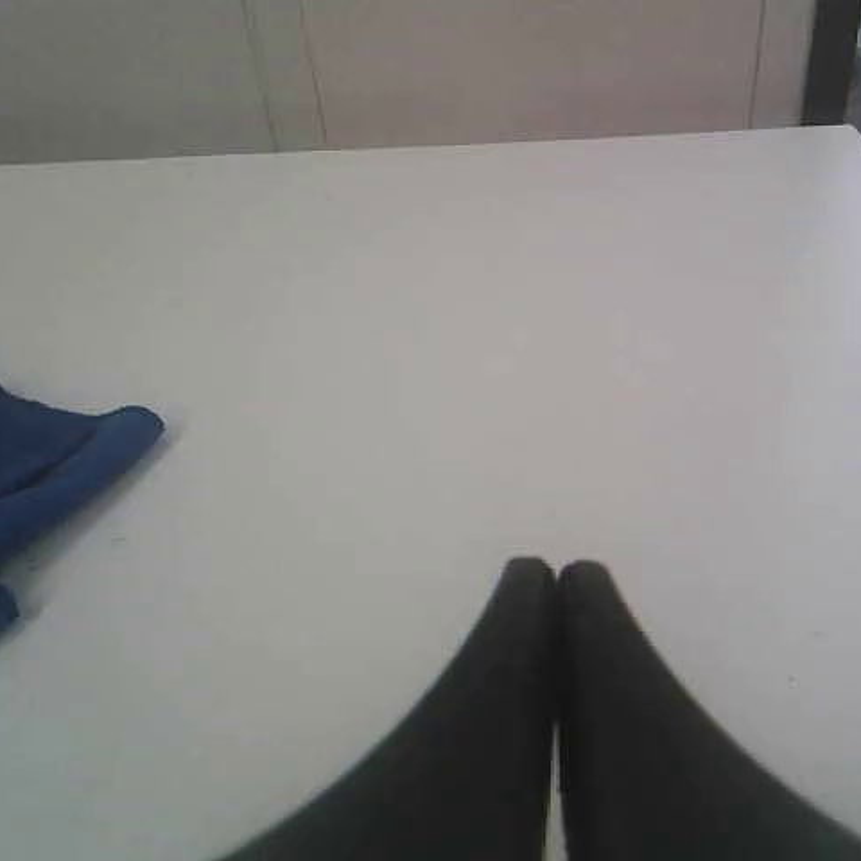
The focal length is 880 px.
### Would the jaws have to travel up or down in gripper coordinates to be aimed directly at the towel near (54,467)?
Down.

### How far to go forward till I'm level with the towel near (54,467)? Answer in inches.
9.7 in.

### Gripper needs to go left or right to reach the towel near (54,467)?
Left.

